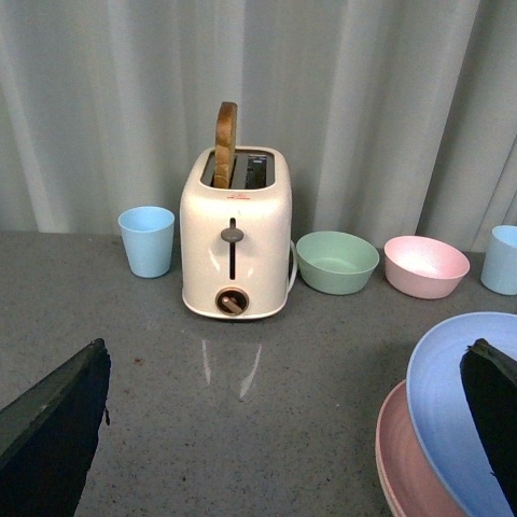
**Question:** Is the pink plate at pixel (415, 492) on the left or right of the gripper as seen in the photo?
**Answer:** right

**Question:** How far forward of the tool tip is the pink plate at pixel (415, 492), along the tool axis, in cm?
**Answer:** about 13.6 cm

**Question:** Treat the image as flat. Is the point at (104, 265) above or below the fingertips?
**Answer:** above

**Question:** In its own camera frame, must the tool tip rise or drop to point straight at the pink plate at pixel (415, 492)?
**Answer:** down

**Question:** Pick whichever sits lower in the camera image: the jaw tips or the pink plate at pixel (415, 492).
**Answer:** the pink plate at pixel (415, 492)

